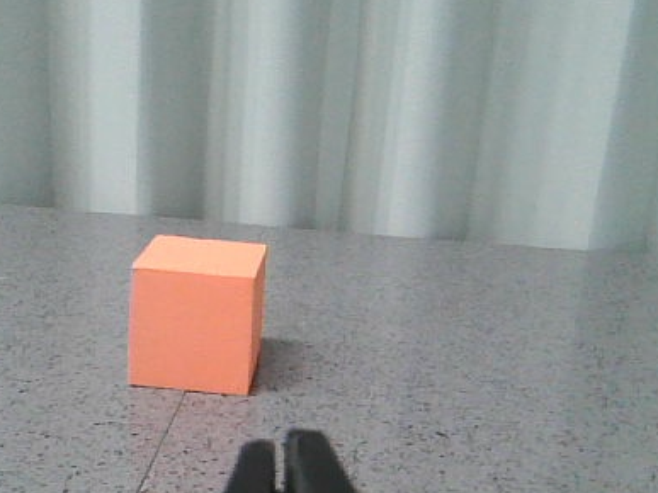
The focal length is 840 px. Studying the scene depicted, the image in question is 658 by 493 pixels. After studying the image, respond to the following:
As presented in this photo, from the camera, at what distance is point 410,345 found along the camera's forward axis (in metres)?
0.49

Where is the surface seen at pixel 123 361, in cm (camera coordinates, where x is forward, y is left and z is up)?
(43.7, 10.9, -6.1)

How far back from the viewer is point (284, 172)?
73.2 cm

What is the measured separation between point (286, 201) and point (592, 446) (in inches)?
15.95

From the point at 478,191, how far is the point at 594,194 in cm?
9.6

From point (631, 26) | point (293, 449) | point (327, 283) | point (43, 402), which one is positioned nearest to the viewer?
point (293, 449)

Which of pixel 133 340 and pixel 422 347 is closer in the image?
pixel 133 340

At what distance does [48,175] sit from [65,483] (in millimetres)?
493

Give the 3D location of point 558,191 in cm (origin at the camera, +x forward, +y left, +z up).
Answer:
(73.4, -19.5, 4.7)

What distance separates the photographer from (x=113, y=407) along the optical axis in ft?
1.27

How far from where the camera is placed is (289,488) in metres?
0.10

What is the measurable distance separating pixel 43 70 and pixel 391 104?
307 millimetres

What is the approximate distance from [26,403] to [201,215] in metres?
0.40

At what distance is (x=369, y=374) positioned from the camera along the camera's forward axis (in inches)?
17.53

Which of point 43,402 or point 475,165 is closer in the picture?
point 43,402

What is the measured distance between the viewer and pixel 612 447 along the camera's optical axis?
390 mm

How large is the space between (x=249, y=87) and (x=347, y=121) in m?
0.09

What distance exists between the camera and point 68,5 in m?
0.71

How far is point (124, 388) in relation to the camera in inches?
16.00

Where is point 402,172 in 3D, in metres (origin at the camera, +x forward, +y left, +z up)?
(0.727, -0.062, 0.063)

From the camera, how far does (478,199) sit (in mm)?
761

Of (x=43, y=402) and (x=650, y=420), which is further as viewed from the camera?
(x=650, y=420)

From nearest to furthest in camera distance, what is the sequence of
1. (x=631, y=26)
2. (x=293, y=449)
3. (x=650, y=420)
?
(x=293, y=449), (x=650, y=420), (x=631, y=26)
